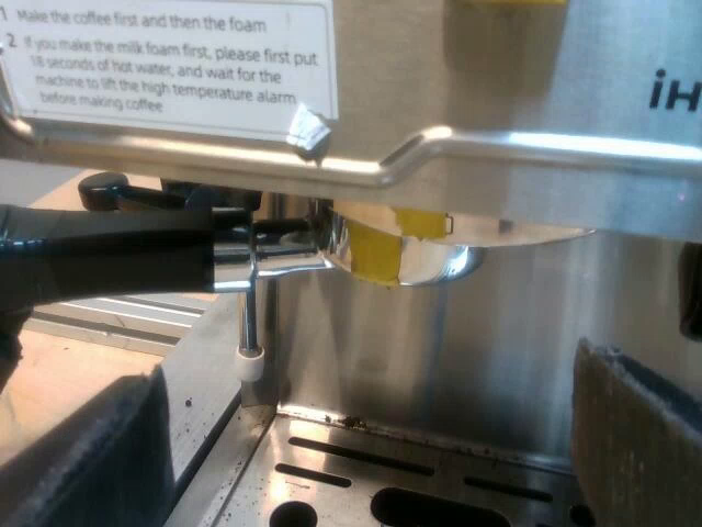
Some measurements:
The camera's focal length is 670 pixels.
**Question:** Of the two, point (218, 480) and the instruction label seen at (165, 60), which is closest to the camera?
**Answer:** The instruction label seen at (165, 60) is the nearer one.

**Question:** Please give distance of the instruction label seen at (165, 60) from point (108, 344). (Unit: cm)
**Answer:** Around 33.9cm, point to point.

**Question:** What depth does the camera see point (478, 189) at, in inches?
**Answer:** Close to 5.0in.

